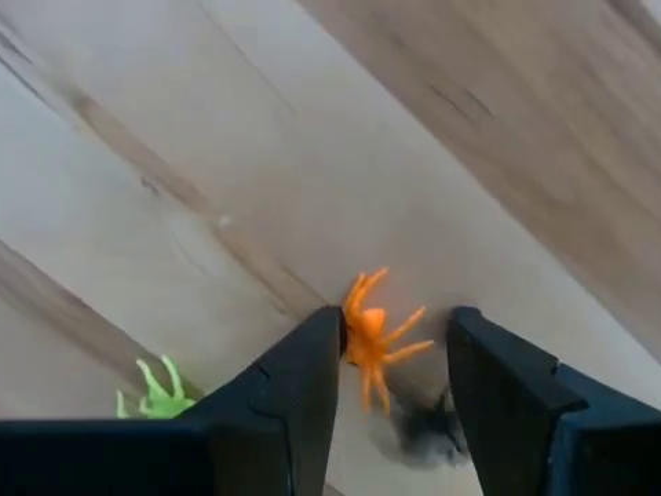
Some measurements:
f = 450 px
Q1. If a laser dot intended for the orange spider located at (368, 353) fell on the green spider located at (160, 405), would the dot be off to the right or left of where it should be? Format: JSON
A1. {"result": "left"}

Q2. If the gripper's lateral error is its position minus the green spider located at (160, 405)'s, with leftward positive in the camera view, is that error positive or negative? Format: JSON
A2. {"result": "negative"}

